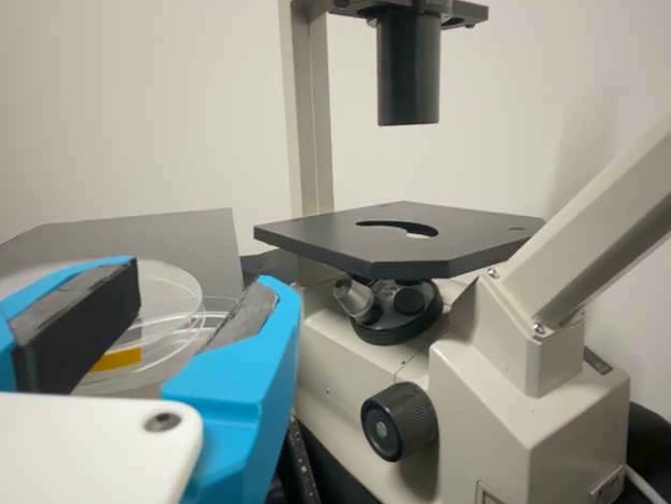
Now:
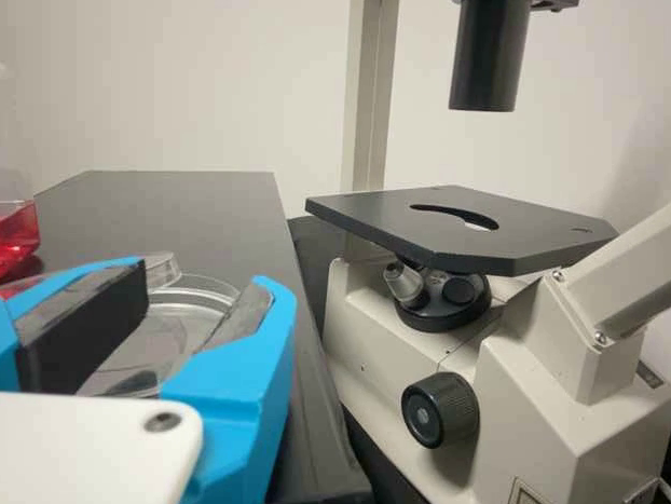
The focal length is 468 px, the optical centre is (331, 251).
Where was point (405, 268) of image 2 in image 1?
[353, 283]
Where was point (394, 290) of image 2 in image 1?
[346, 307]
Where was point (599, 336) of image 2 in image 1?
[537, 326]
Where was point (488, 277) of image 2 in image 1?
[437, 285]
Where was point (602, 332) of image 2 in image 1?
[540, 323]
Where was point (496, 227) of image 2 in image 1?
[436, 234]
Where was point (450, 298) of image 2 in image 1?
[401, 309]
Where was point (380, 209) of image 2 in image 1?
[327, 230]
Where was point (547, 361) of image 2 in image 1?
[494, 358]
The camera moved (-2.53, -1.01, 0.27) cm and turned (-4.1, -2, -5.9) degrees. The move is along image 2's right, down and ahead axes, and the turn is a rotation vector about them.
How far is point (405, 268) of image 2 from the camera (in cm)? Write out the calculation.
In image 1: (353, 283)
Lens distortion: small
With the camera's turn undone = (353, 283) rotated by (4.1, 2, 5.9) degrees = (368, 252)
Disparity in x = 368 - 405 = -37 px
Pixels from centre = 368 - 331 = 37 px
Depth = (focal length · move right - pixels from centre · move ahead) / disparity = (468 · (-2.53) - 37 · 0.27) / (-37) = (-1184.04 - 9.99) / (-37) = -1194.03 / (-37) = 32.3 cm
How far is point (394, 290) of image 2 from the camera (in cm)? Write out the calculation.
In image 1: (346, 307)
Lens distortion: small
With the camera's turn undone = (346, 307) rotated by (4.1, 2, 5.9) degrees = (358, 275)
Disparity in x = 358 - 394 = -36 px
Pixels from centre = 358 - 331 = 27 px
Depth = (focal length · move right - pixels from centre · move ahead) / disparity = (468 · (-2.53) - 27 · 0.27) / (-36) = (-1184.04 - 7.29) / (-36) = -1191.33 / (-36) = 33.1 cm
